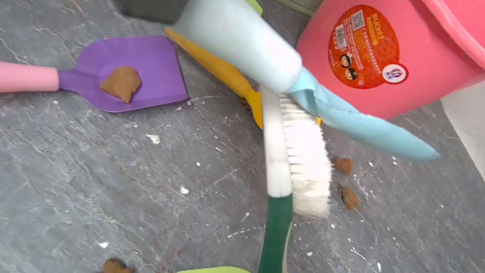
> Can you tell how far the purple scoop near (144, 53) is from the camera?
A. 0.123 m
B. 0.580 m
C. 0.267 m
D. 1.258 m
C
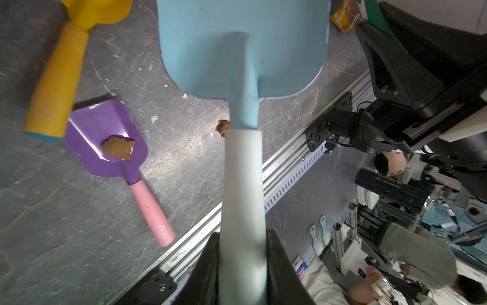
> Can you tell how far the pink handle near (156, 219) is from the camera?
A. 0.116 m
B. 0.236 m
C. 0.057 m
B
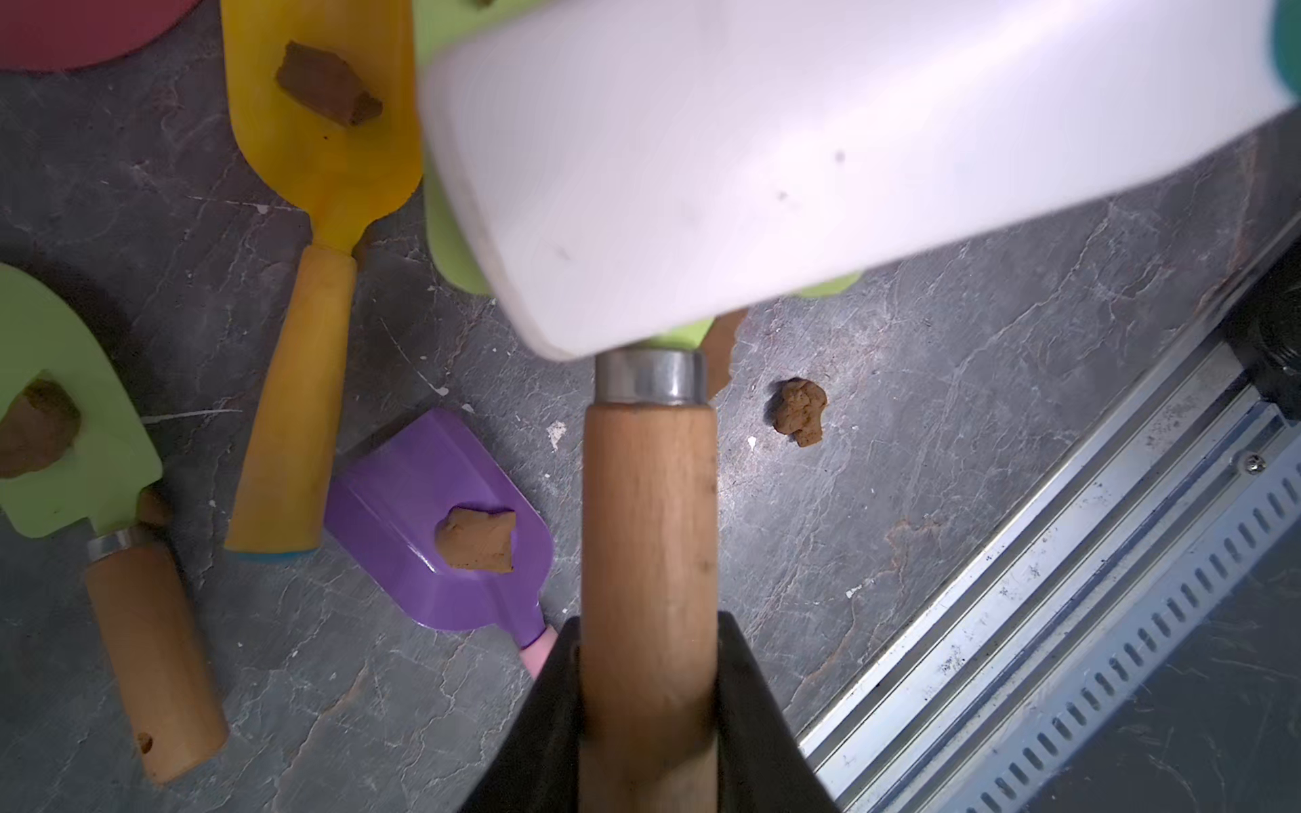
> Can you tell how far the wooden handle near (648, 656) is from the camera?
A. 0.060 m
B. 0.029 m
A
